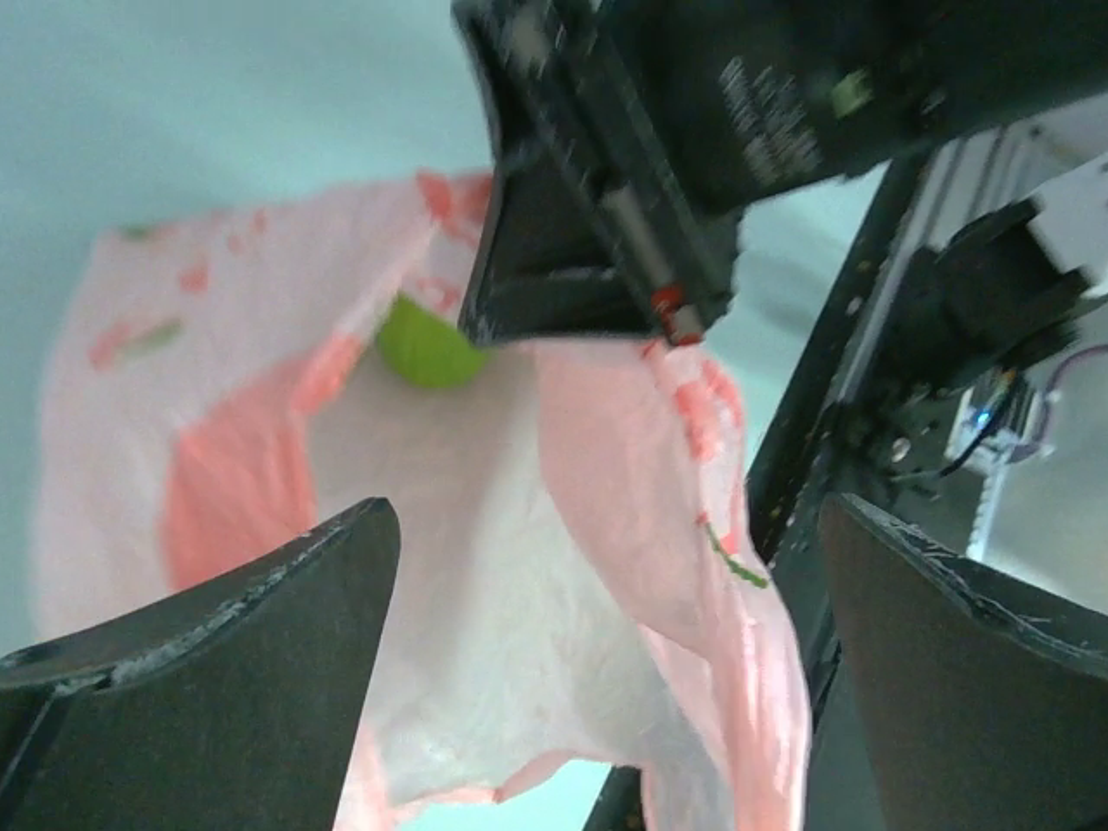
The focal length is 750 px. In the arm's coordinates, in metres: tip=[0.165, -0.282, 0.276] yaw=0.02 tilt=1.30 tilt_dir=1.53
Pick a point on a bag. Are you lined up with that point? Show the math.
Bag: at (591, 641)
Going straight down, the gripper lands at: (493, 660)
Error right in the picture: about 0.052 m
Error up in the picture: about 0.011 m
Picture right, in the arm's axes = (cos(yaw), sin(yaw)) = (cos(0.02), sin(0.02)) = (1.000, 0.020)
Picture up, in the arm's axes = (-sin(yaw), cos(yaw)) = (-0.020, 1.000)
Move = error right * picture right + error up * picture up = 0.052 * (1.000, 0.020) + 0.011 * (-0.020, 1.000) = (0.052, 0.012) m
Target = tip + move = (0.165, -0.282) + (0.052, 0.012) = (0.217, -0.270) m
Length of the move = sqrt(0.052^2 + 0.012^2) = 0.053 m
Lined up (within 0.02 m)? 0.053 >= 0.02, so no
